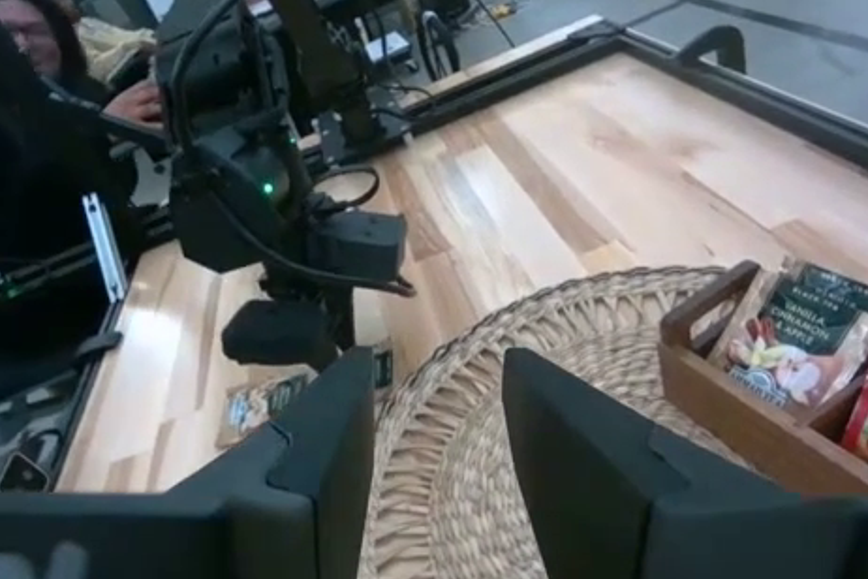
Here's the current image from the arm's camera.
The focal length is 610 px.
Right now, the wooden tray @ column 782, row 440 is 10in from the gripper tips.
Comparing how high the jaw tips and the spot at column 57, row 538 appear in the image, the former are higher.
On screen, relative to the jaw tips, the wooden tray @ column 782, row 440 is lower.
